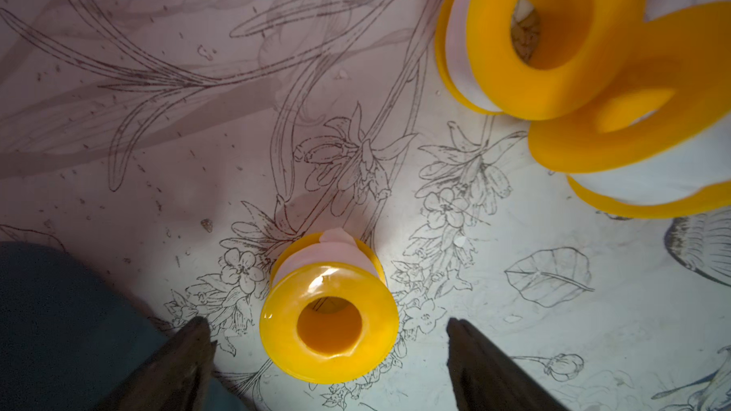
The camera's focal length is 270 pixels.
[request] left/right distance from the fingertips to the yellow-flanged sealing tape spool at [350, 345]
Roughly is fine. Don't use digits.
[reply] right by eight millimetres
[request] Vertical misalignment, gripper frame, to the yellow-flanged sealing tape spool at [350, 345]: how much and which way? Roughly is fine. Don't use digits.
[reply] down by twenty-one millimetres
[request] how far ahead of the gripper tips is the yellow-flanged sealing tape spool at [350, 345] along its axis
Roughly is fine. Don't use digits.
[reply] ten millimetres
